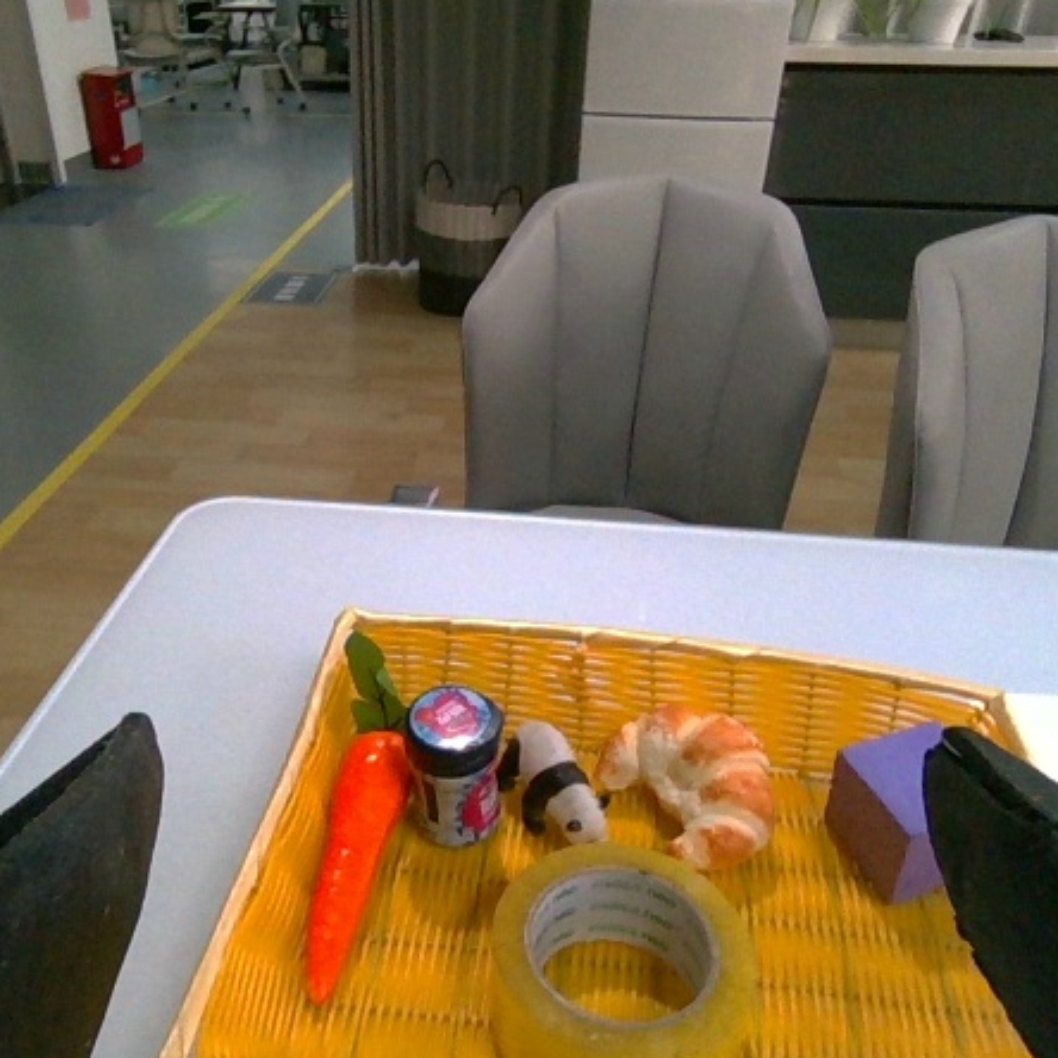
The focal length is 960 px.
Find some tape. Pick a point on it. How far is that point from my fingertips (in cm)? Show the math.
Where the fingertips would meet: pixel (528, 753), depth ≈ 10.2 cm
Tape: pixel (599, 892), depth ≈ 43.7 cm
Ahead = object depth − fingertip depth = 43.7 − 10.2 = 33.5 cm
Right of the fingertips ≈ 6.2 cm
Down from the fingertips ≈ 13.5 cm
Total distance = √(ahead² + right² + down²) = √(33.5² + 6.2² + 13.5²) = 36.6 cm
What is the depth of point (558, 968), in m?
0.446
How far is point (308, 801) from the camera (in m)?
0.472
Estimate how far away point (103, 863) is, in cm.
8.6
